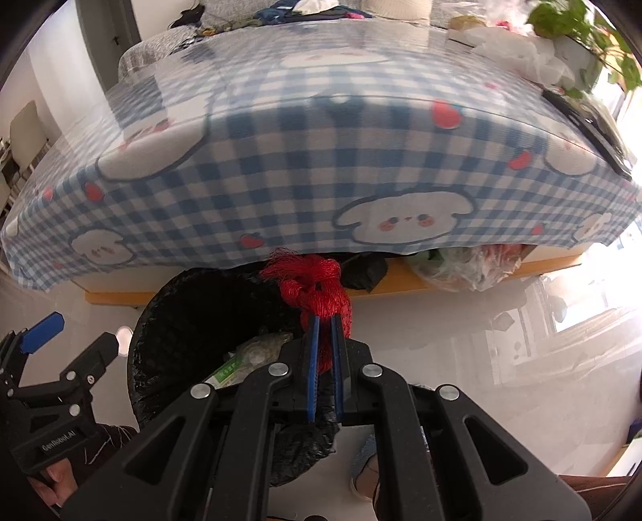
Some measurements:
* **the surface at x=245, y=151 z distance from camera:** 13.2 cm
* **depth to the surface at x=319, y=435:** 19.7 cm
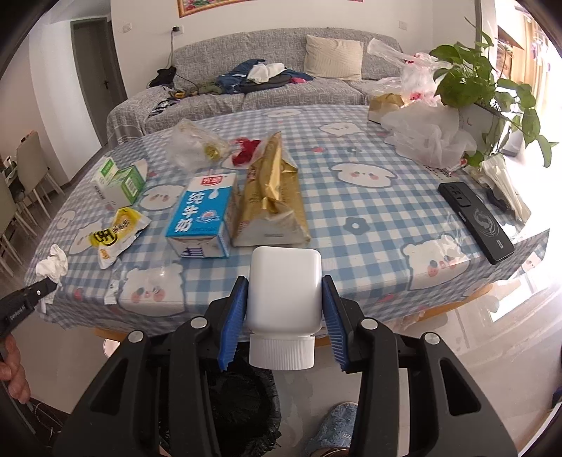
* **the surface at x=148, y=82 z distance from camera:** 135.4 cm
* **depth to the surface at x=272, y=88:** 104.1 cm
